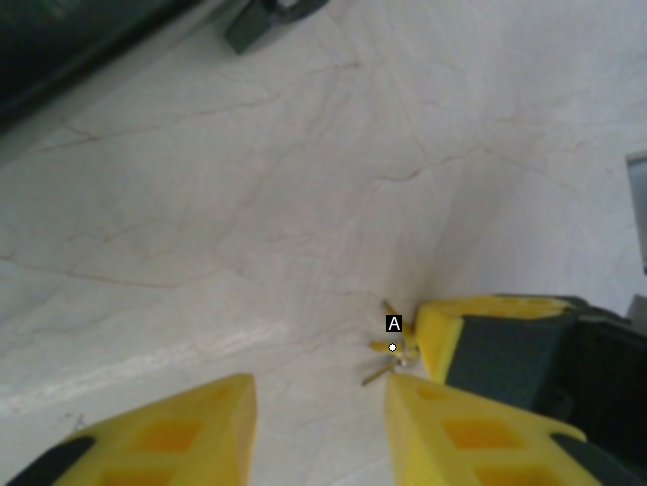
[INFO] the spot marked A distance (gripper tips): 4.1 inches.
